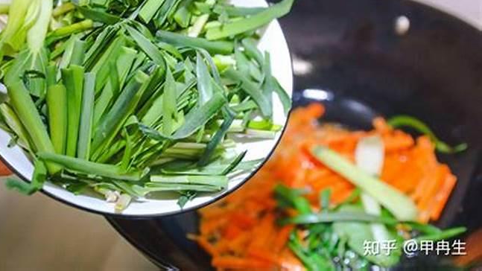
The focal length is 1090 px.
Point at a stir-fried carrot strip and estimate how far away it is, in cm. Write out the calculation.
Position in the image: (430, 193)
Opposite edges: (419, 220), (442, 164)
Apparent size = √((442 - 419)² + (220 - 164)²) = 61 px
True size ≈ 4.8 cm
Distance = focal length × true size / apparent size = 1090 × 4.8 / 61 = 85.8 cm
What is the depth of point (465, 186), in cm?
85.7
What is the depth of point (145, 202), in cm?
63.7
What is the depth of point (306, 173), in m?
0.880
